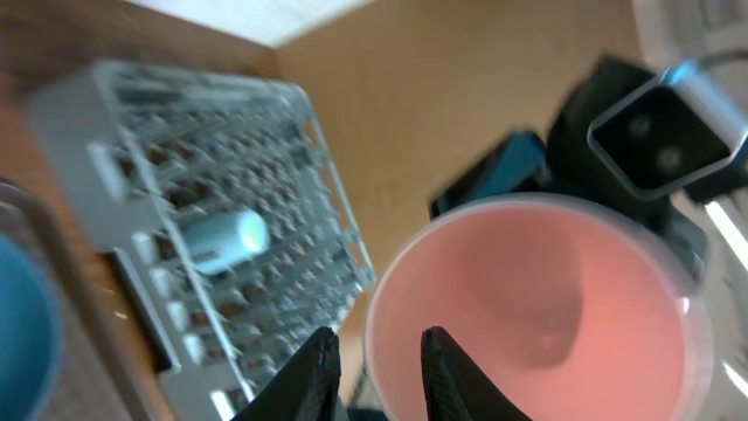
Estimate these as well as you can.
Tell me the sideways offset of the light-blue bowl located at (29, 315) relative to the end effector.
A: 27.0 cm to the right B: 27.0 cm to the left
B
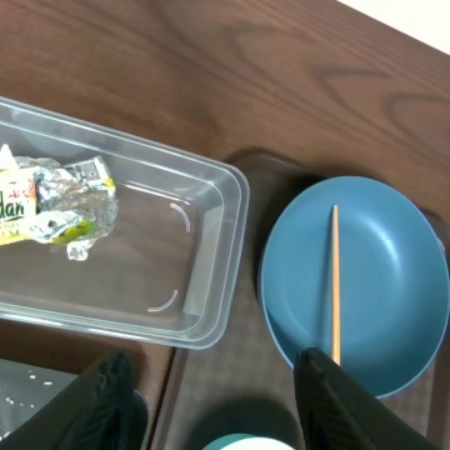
Tell me the sideways offset of the blue plate located at (395, 273) relative to the end effector.
A: 19.4 cm to the left B: 19.4 cm to the right
B
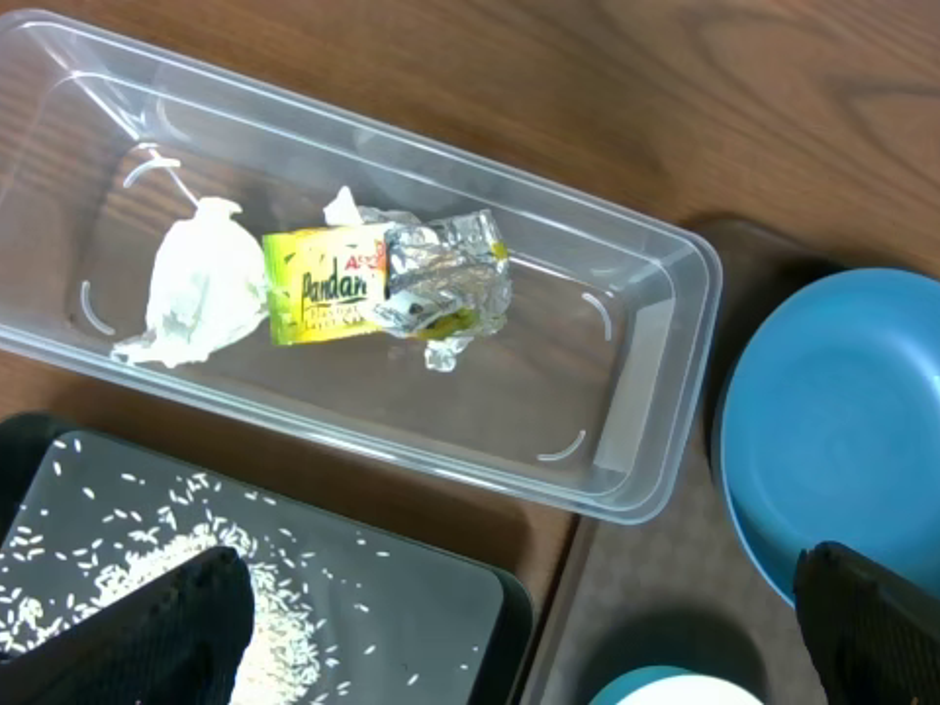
Tell me the sideways offset of the brown tray located at (664, 600) relative to the end effector.
A: 8.4 cm to the right B: 8.4 cm to the left
A
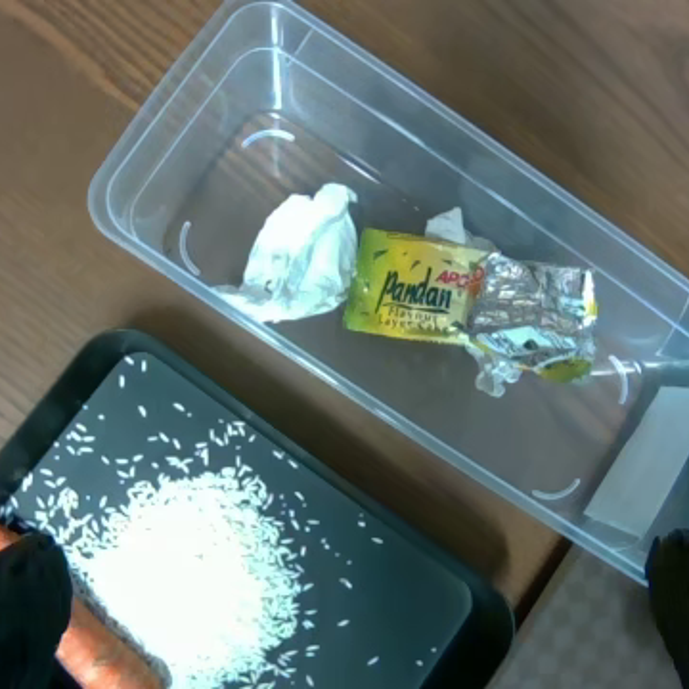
Tell me the sideways offset of the white tissue located at (301, 257) relative to the end effector.
A: 2.8 cm to the left B: 2.8 cm to the right
A
